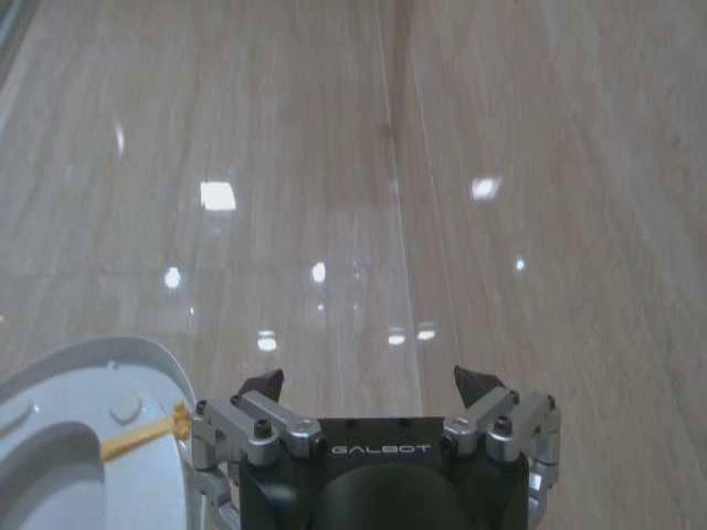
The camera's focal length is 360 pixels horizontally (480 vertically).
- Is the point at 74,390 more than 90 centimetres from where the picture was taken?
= No
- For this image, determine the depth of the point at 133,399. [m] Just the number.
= 0.41
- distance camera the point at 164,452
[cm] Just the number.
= 38
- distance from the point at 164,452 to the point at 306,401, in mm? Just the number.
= 340
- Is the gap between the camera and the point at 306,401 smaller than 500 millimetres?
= No
